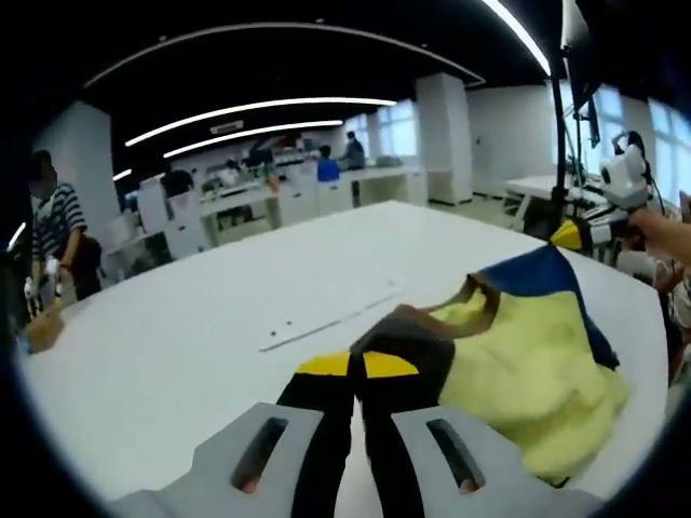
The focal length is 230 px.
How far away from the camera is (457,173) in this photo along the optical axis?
11.665 feet

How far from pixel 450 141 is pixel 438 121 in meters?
0.46

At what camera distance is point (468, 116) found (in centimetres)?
337.8

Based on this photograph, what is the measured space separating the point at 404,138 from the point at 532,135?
2696mm

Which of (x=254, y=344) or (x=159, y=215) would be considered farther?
(x=159, y=215)

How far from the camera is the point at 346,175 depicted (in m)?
2.64

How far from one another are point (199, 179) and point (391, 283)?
5454 mm

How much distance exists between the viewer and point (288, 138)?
4.87 metres

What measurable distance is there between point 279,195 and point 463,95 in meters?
3.92

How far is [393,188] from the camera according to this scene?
9.664 ft

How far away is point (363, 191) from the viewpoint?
11.307 ft

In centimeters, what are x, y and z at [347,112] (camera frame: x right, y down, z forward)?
(-19.6, -380.5, 528.0)

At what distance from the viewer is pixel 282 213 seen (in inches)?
82.97

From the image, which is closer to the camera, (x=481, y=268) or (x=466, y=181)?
(x=481, y=268)

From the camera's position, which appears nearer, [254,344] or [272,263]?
[254,344]

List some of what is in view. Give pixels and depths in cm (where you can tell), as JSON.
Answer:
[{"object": "garment", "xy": [530, 362]}, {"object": "white table", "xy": [216, 323], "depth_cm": 36.0}]

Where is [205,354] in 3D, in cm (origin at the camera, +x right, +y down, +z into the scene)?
(-23.9, 15.9, 28.6)

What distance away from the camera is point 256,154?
4659mm
